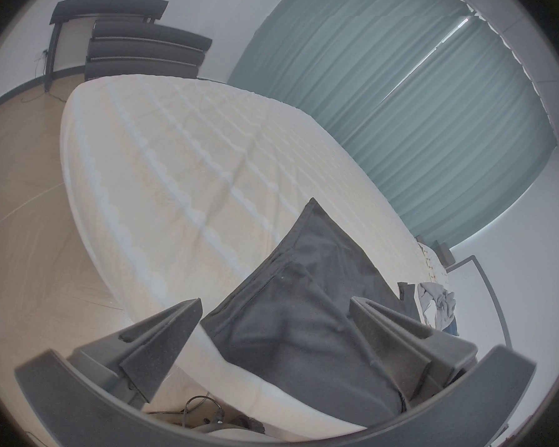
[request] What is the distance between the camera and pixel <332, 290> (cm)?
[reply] 22.6cm
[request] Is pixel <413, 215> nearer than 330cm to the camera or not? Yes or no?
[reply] yes
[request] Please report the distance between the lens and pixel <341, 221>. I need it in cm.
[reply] 39.0cm
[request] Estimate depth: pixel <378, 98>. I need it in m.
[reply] 1.103m
